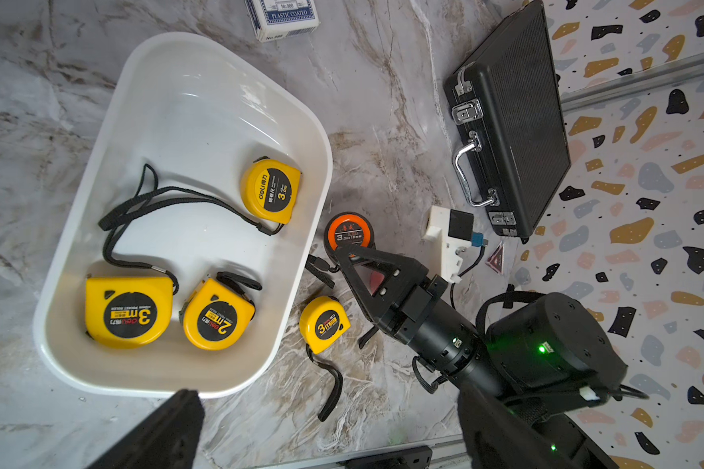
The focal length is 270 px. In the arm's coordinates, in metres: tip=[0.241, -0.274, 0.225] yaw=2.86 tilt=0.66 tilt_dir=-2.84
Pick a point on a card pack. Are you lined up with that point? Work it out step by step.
Card pack: at (283, 16)
Going straight down, the gripper lands at: (220, 285)
Offset right in the picture ≈ 0.071 m
Offset up in the picture ≈ 0.239 m
Picture right, in the arm's axes = (cos(yaw), sin(yaw)) = (cos(2.86), sin(2.86)) = (-0.961, 0.278)
Picture up, in the arm's axes = (-sin(yaw), cos(yaw)) = (-0.278, -0.961)
Move = offset right × picture right + offset up × picture up = 0.071 × (-0.961, 0.278) + 0.239 × (-0.278, -0.961) = (-0.135, -0.210) m
Goal = tip + move = (0.241, -0.274) + (-0.135, -0.210) = (0.106, -0.484) m
Distance to move = √((-0.135)² + (-0.210)²) = 0.250 m
Lined up (within 0.02 m)? 0.250 ≥ 0.02, so no
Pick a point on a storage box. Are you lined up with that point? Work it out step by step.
Storage box: at (318, 136)
Going straight down, the gripper lands at: (220, 285)
Offset right in the picture ≈ 0.084 m
Offset up in the picture ≈ 0.127 m
Picture right, in the arm's axes = (cos(yaw), sin(yaw)) = (cos(2.86), sin(2.86)) = (-0.961, 0.278)
Picture up, in the arm's axes = (-sin(yaw), cos(yaw)) = (-0.278, -0.961)
Move = offset right × picture right + offset up × picture up = 0.084 × (-0.961, 0.278) + 0.127 × (-0.278, -0.961) = (-0.116, -0.099) m
Goal = tip + move = (0.241, -0.274) + (-0.116, -0.099) = (0.125, -0.373) m
Distance to move = √((-0.116)² + (-0.099)²) = 0.153 m
Lined up (within 0.02 m)? 0.153 ≥ 0.02, so no
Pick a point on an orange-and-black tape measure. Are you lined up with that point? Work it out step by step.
Orange-and-black tape measure: at (348, 233)
Going straight down, the gripper lands at: (220, 285)
Offset right in the picture ≈ 0.137 m
Offset up in the picture ≈ 0.040 m
Picture right, in the arm's axes = (cos(yaw), sin(yaw)) = (cos(2.86), sin(2.86)) = (-0.961, 0.278)
Picture up, in the arm's axes = (-sin(yaw), cos(yaw)) = (-0.278, -0.961)
Move = offset right × picture right + offset up × picture up = 0.137 × (-0.961, 0.278) + 0.040 × (-0.278, -0.961) = (-0.143, 0.000) m
Goal = tip + move = (0.241, -0.274) + (-0.143, 0.000) = (0.098, -0.274) m
Distance to move = √((-0.143)² + 0.000²) = 0.143 m
Lined up (within 0.02 m)? 0.143 ≥ 0.02, so no
